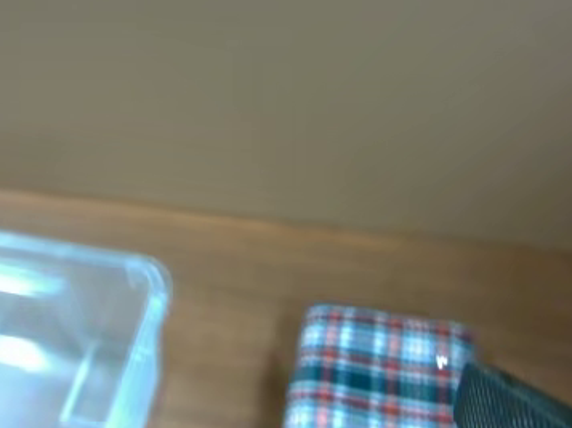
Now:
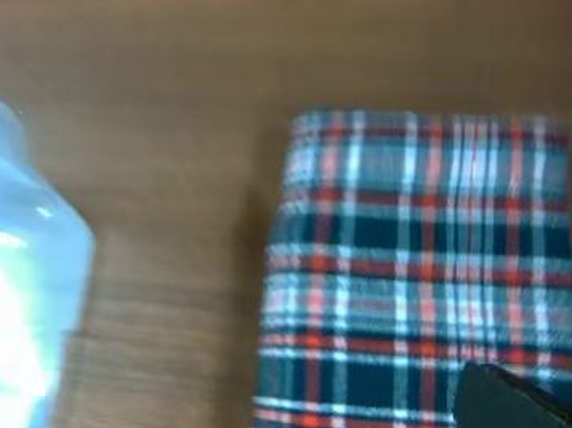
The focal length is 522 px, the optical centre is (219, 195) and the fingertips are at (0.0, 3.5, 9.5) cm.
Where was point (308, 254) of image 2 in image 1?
[316, 390]
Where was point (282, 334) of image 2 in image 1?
out of view
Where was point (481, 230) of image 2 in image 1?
[421, 386]
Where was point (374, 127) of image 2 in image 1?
[358, 317]
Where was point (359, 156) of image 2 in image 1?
[348, 333]
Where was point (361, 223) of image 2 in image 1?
[349, 374]
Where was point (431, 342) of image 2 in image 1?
out of view
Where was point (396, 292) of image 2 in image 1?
[370, 419]
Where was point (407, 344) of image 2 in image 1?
out of view
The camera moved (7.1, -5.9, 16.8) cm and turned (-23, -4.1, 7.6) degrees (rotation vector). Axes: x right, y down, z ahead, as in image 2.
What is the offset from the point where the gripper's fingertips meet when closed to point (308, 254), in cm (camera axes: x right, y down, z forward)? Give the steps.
In image 1: (316, 390)
Lens distortion: small
With the camera's turn undone = (316, 390) rotated by (23, 4.1, -7.6) degrees = (359, 158)
Parallax in y = 158 − 254 = -96 px
Pixels from centre = 158 − 195 = -37 px
Depth = (focal length × move down − pixels from centre × move ahead) ÷ parallax = (522 × (-5.9) − (-37) × 16.8) ÷ (-96) = (-3079.8 − (-621.6)) ÷ (-96) = -2458.2 ÷ (-96) = 25.6 cm
Right of the camera = (x − centre x) × depth ÷ focal length = (308 − 219) × 25.6 ÷ 522 = 4.4 cm
Down from the camera = (y − centre y) × depth ÷ focal length = (254 − 195) × 25.6 ÷ 522 = 2.9 cm
From the fingertips = (right, down, depth) − fingertips = (4.4, 2.9, 25.6) − (0.0, 3.5, 9.5) = (4.4, -0.6, 16.1) cm
Is that point where the fingertips would close? no
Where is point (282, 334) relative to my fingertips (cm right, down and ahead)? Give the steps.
In image 1: out of view, so can't triangulate
Estimated depth ≈ 25.0 cm
Right of the camera = (x − centre x) × depth ÷ focal length = (282 − 219) × 25.0 ÷ 522 = 3.0 cm
Down from the camera = (y − centre y) × depth ÷ focal length = (334 − 195) × 25.0 ÷ 522 = 6.7 cm
From the fingertips = (right, down, depth) − fingertips = (3.0, 6.7, 25.0) − (0.0, 3.5, 9.5) = (3.0, 3.2, 15.5) cm
Is that point where the fingertips would close? no
